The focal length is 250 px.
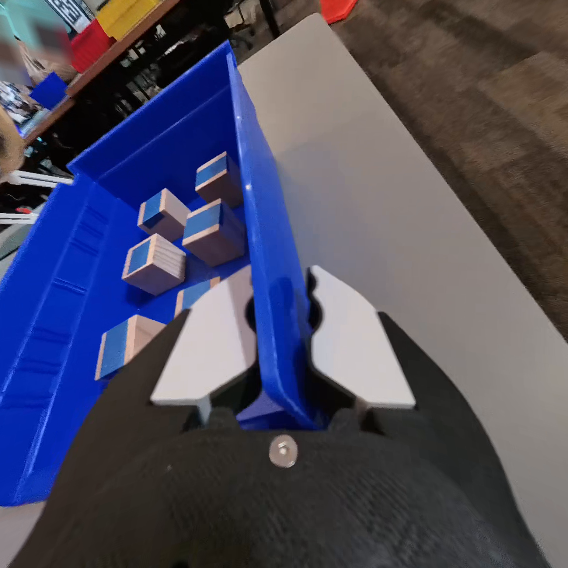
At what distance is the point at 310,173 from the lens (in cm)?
24.2

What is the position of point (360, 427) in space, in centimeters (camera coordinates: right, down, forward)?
(2.1, 3.9, 6.7)

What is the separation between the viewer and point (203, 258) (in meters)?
0.223

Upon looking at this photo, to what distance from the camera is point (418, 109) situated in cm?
118.2

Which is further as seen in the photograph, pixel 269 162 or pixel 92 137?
pixel 92 137

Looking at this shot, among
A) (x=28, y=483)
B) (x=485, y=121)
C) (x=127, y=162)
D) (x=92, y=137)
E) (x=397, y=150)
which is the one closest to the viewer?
(x=28, y=483)

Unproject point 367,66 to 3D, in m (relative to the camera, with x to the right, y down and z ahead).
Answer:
(0.529, -1.375, 1.537)

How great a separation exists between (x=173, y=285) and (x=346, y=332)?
0.210 meters

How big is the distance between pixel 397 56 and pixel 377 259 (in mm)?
1939

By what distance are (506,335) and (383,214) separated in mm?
106

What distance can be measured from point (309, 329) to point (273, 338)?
0.205ft

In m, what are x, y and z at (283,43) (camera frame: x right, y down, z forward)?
(-0.001, -0.423, 0.427)

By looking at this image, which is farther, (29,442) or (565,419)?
(29,442)

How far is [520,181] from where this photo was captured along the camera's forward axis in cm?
82.6

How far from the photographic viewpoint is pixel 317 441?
0.052 meters

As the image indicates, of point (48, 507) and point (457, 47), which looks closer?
point (48, 507)

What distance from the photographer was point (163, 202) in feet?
0.861

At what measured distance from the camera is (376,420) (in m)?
0.061

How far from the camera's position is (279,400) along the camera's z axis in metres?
0.068

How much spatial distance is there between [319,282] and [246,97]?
6.47 inches

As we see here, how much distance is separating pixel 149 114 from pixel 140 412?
281 millimetres

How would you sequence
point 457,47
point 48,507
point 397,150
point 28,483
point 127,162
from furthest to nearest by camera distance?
1. point 457,47
2. point 127,162
3. point 397,150
4. point 28,483
5. point 48,507

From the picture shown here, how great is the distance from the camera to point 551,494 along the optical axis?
0.312 ft
